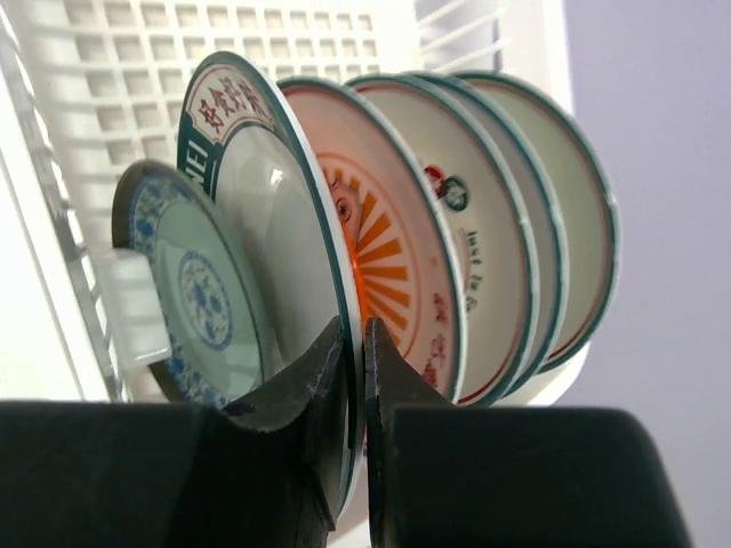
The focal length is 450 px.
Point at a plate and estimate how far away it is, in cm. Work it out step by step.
Location: (392, 219)
Opposite edges: (335, 84), (458, 395)
Size in pixels = sqrt((458 - 335)^2 + (395 - 84)^2) = 334 px
Physical size: about 13.6 cm
Distance = focal length * physical size / size in pixels = 450 * 13.6 / 334 = 18.3 cm
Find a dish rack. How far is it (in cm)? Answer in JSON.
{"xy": [97, 71], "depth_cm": 25.6}
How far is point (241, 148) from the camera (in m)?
0.189
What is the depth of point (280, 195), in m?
0.180
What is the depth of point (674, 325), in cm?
37.5
